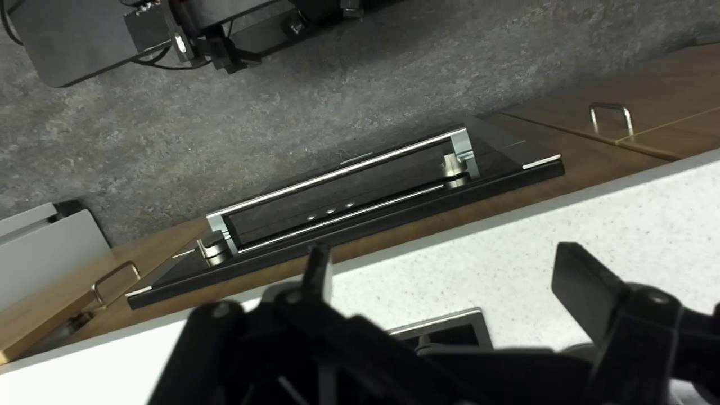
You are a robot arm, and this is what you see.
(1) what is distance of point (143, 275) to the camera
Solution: 76.5cm
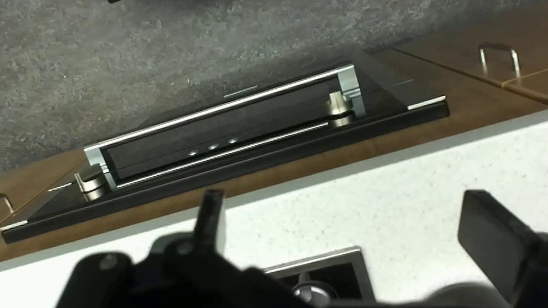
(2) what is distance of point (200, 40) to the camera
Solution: 125.0cm
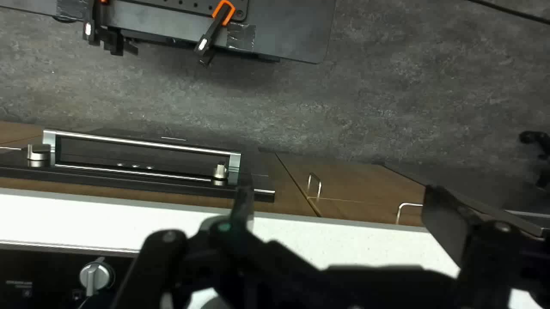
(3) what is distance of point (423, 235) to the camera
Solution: 53.6cm
